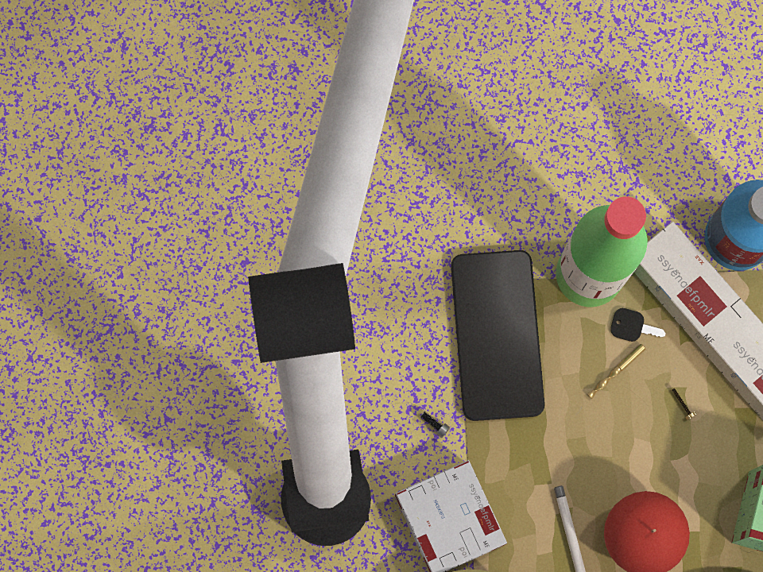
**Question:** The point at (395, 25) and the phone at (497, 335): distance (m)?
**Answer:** 0.36 m

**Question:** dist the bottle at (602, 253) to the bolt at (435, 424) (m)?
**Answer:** 0.24 m

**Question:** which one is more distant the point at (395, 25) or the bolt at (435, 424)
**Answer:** the bolt at (435, 424)

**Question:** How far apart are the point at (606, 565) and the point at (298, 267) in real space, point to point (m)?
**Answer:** 0.53 m

